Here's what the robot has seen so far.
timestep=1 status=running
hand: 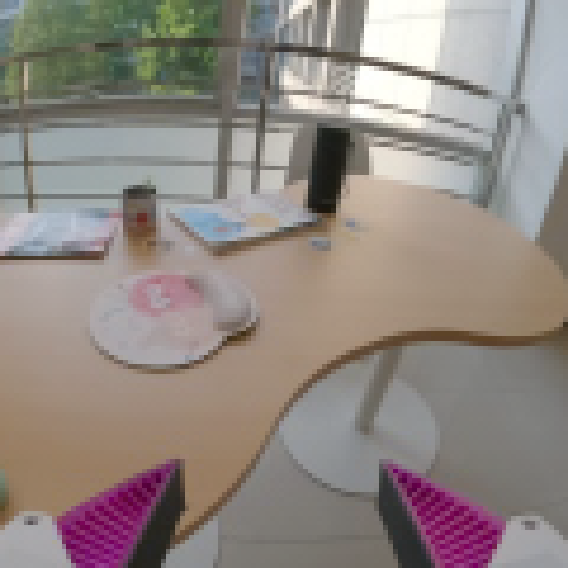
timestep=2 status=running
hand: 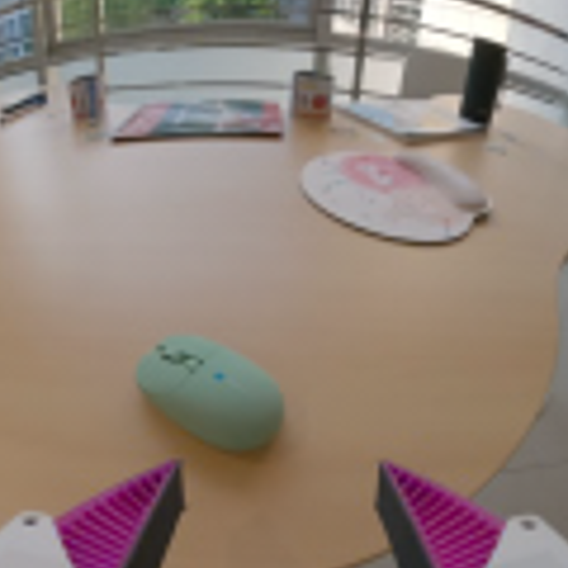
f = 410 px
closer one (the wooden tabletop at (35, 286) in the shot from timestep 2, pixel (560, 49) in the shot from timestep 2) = the wooden tabletop at (35, 286) in the shot from timestep 2
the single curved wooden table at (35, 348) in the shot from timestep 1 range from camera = 0.49 m
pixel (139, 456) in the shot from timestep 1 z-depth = 0.38 m
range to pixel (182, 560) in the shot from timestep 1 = 0.89 m
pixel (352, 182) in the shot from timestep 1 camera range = 1.24 m
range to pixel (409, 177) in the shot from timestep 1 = 2.34 m
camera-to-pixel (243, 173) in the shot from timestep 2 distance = 0.51 m
